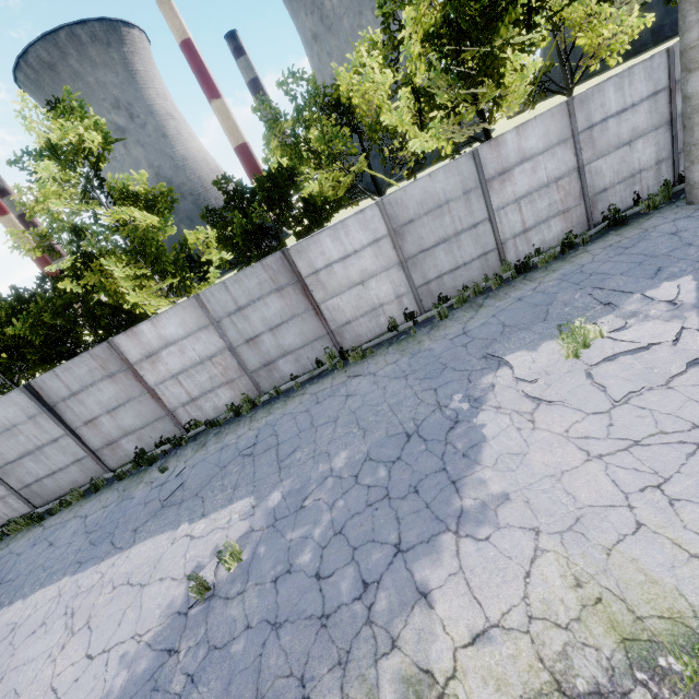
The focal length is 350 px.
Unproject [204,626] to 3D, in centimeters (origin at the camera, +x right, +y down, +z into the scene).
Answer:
(-217, 416, 525)

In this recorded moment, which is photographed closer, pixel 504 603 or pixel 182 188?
pixel 504 603

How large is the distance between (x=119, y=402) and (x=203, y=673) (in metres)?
8.61

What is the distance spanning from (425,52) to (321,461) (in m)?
14.2

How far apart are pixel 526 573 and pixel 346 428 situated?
447 centimetres

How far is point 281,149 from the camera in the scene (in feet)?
44.5

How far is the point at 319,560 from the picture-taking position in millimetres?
5312

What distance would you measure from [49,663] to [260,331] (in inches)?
311

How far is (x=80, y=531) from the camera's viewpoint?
30.6 ft

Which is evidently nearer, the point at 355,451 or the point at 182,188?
the point at 355,451

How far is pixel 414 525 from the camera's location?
510 centimetres

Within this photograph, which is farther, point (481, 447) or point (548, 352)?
point (548, 352)

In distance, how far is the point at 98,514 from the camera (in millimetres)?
9609

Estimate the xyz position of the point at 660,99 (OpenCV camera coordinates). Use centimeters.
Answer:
(870, -699, 979)

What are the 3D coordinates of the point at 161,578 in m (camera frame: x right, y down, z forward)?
(-3.50, 4.26, 6.50)

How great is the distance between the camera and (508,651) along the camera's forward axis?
349cm

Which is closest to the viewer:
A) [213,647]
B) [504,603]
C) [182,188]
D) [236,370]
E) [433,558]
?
[504,603]

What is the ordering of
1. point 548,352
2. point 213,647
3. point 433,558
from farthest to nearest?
point 548,352 > point 213,647 > point 433,558

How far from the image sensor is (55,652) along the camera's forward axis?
6.13 m

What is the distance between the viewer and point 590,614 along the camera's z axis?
136 inches

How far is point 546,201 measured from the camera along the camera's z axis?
10398mm

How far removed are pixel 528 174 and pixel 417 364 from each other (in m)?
6.50

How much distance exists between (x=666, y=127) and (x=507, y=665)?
548 inches
